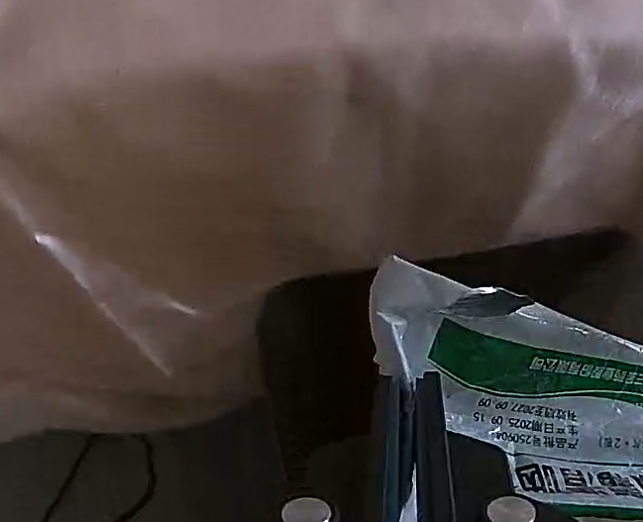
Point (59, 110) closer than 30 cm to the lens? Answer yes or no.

yes

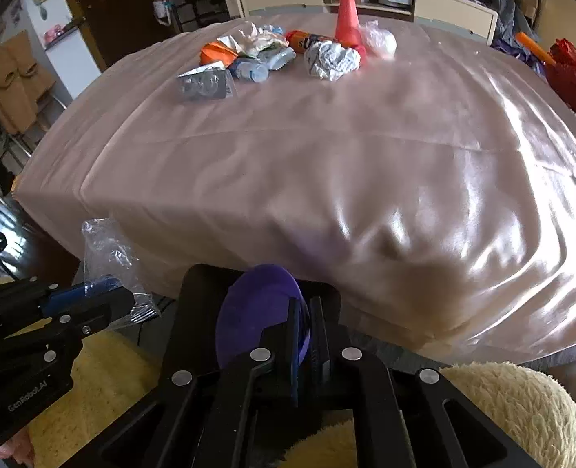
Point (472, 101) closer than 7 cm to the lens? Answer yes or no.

no

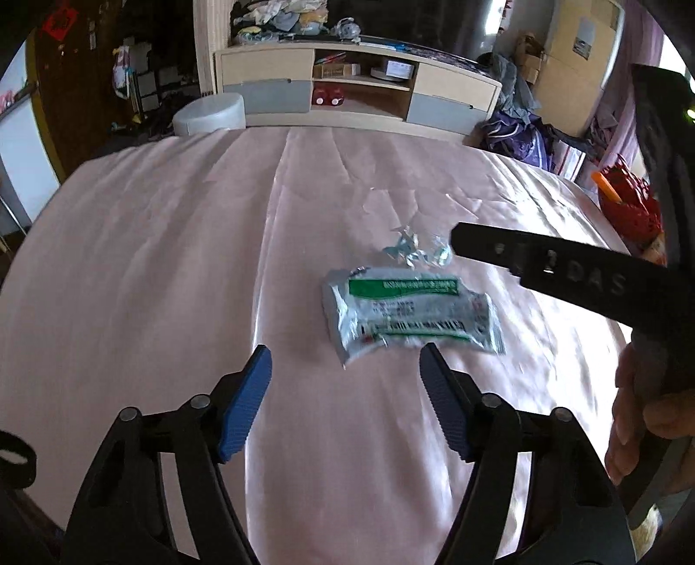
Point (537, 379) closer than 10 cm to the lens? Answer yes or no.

no

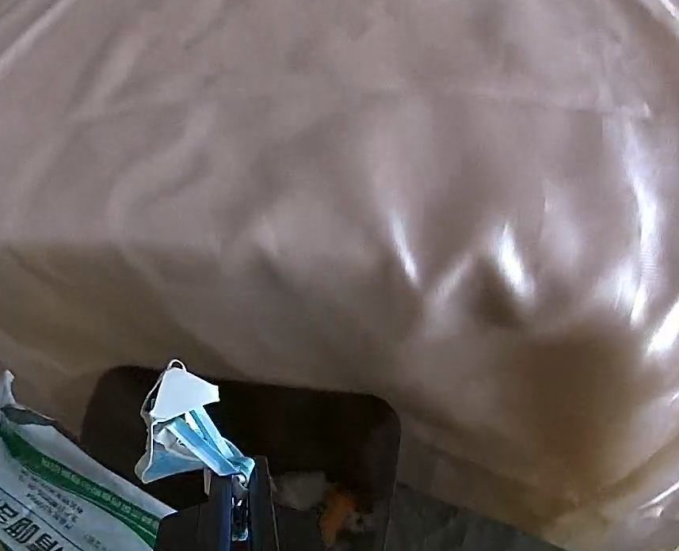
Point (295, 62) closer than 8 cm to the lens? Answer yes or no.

no

